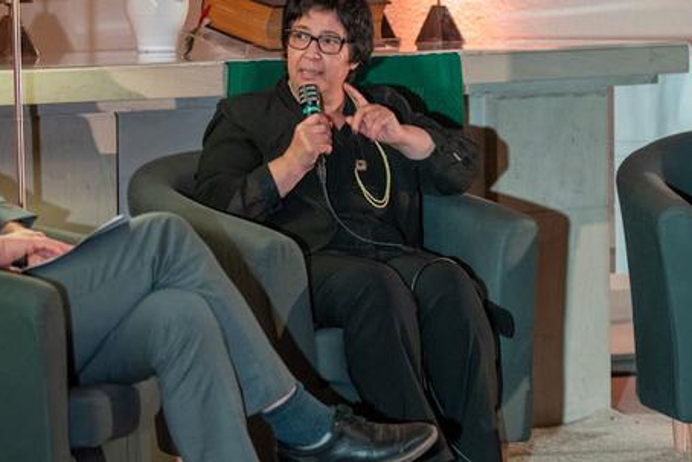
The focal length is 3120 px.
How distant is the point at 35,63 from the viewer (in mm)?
7147

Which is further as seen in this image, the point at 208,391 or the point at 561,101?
the point at 561,101

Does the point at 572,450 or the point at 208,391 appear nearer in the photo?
the point at 208,391

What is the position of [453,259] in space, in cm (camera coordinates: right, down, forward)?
(22, 6, 646)

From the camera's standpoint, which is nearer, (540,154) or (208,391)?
(208,391)

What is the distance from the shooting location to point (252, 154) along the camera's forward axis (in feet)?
21.2

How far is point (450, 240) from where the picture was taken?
21.7 ft

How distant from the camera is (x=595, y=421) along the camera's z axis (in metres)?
7.66

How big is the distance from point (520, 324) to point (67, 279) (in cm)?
143

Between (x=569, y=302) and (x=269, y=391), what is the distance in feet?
7.97

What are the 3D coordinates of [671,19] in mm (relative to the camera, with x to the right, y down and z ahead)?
(1239, -807, 11887)

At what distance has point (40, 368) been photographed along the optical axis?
483cm

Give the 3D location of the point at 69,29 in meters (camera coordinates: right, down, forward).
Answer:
(-0.81, -0.59, 9.15)

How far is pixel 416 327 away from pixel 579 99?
165 centimetres

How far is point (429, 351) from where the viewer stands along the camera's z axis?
20.2ft

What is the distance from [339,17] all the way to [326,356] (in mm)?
747

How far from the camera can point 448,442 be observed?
6137mm

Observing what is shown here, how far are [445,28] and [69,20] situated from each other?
5.67ft

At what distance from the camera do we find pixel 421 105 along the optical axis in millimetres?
6871

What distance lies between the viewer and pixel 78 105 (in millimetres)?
6963

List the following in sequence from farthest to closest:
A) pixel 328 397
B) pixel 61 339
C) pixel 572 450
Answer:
pixel 572 450, pixel 328 397, pixel 61 339

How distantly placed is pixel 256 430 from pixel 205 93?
1.00m

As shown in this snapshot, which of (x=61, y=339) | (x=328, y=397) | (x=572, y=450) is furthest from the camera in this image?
(x=572, y=450)
